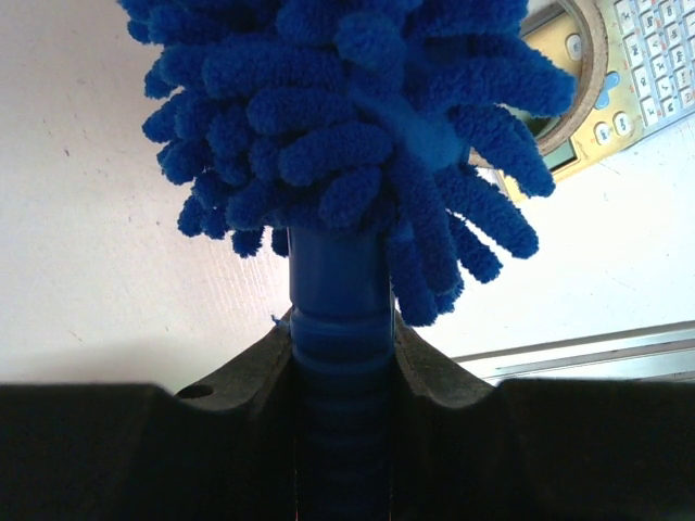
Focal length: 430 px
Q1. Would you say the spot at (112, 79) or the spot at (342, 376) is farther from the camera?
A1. the spot at (112, 79)

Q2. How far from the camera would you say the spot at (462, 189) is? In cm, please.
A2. 9.3 centimetres

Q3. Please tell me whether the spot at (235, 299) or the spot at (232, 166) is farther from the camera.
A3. the spot at (235, 299)

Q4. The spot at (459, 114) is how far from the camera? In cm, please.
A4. 9.0 centimetres

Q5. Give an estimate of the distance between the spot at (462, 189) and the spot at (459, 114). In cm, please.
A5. 1.6 centimetres

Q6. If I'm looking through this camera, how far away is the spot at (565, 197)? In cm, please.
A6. 24.9 centimetres

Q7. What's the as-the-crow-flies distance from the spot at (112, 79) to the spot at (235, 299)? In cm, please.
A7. 14.2 centimetres

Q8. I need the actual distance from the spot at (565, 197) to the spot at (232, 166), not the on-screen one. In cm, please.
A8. 22.1 centimetres

